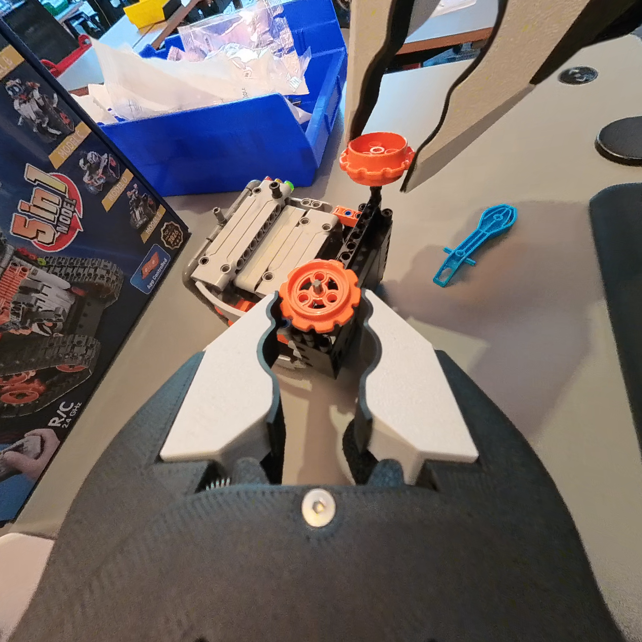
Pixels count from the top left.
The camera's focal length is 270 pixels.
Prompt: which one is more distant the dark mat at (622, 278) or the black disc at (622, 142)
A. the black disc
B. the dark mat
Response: A

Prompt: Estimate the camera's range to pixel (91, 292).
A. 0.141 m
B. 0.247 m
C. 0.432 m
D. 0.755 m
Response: B

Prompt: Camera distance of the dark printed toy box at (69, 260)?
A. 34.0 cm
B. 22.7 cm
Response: B

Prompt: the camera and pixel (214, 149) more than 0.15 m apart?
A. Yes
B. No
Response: A

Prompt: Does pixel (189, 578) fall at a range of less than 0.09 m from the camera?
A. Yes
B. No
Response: A

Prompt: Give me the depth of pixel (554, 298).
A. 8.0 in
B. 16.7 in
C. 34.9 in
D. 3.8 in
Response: A

